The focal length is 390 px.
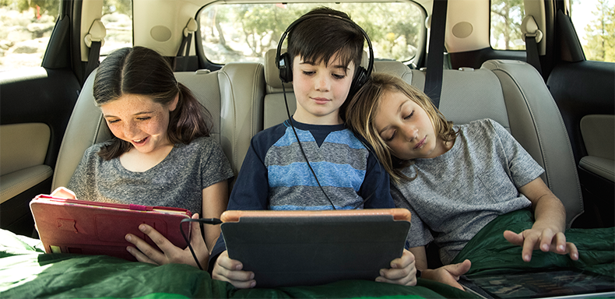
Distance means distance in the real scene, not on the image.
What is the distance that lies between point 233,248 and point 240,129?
757 mm

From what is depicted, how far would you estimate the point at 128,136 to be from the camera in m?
1.18

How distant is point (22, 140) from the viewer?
1.50 m

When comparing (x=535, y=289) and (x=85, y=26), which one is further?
(x=85, y=26)

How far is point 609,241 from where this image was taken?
987 millimetres

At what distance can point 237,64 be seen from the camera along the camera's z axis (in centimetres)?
159

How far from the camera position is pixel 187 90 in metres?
1.42

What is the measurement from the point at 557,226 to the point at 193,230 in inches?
39.4

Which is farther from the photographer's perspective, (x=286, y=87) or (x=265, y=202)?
(x=286, y=87)

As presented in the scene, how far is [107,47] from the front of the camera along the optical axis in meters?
2.03

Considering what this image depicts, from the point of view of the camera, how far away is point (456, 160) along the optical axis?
129cm

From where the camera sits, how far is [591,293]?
2.60ft

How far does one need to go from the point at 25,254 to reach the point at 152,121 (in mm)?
478

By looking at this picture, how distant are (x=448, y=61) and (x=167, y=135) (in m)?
1.80

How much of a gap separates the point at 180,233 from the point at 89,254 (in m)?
0.26

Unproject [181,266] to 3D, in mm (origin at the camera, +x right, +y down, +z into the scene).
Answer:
(-276, 257, 860)

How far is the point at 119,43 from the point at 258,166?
5.03 ft

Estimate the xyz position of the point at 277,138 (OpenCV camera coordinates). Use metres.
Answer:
(-0.09, -0.03, 1.20)

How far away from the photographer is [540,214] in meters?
1.15

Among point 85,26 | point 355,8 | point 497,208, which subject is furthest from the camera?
point 355,8

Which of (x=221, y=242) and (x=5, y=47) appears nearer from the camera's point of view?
(x=221, y=242)

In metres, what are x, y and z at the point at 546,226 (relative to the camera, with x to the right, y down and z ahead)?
(0.65, 0.21, 1.07)

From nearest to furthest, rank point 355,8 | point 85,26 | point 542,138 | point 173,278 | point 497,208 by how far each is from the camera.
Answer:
point 173,278
point 497,208
point 542,138
point 85,26
point 355,8
